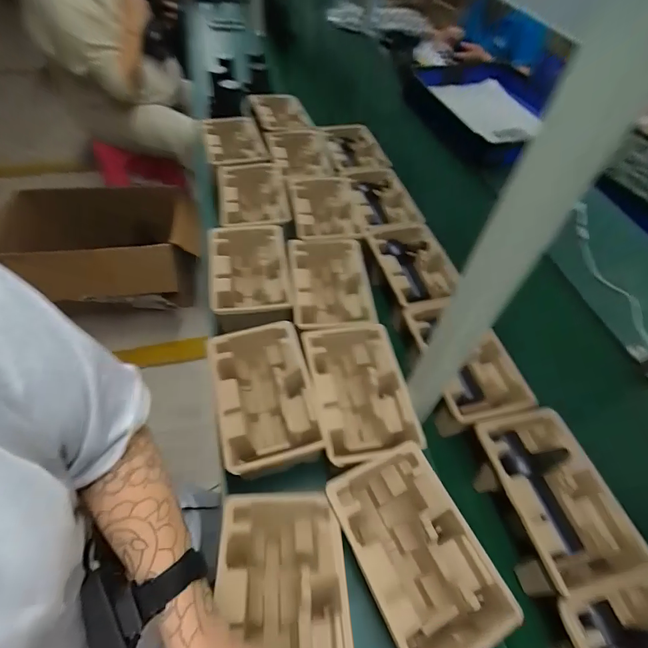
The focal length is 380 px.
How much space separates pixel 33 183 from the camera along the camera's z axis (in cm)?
226.2

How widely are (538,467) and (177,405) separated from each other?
1145mm

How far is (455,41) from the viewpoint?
1557 mm

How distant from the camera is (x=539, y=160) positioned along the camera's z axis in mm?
276

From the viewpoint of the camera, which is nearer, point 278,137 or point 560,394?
point 560,394

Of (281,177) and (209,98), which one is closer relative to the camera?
(281,177)

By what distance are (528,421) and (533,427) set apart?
0.51 inches

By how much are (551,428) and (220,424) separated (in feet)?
1.647

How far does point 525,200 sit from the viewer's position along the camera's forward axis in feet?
0.984

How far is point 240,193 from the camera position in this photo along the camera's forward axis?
0.894 m

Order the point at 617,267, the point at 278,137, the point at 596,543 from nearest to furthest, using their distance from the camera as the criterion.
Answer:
the point at 596,543
the point at 278,137
the point at 617,267

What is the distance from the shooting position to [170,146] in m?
1.334

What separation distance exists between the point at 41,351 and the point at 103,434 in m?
0.099

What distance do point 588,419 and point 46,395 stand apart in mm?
940

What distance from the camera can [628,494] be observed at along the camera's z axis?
75.4 centimetres

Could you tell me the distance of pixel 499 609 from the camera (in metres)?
0.437

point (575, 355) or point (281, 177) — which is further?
point (281, 177)

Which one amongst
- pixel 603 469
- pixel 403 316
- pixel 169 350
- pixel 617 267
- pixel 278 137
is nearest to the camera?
pixel 403 316

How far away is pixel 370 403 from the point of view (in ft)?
2.044

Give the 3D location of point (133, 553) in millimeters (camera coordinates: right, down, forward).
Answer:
(-160, 192, 315)

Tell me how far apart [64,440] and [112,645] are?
0.169 meters

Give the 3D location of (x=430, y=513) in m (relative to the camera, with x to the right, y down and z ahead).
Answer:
(0.141, 0.251, 0.500)

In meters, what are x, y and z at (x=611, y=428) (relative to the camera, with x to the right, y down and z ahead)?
(0.598, 0.217, 0.782)
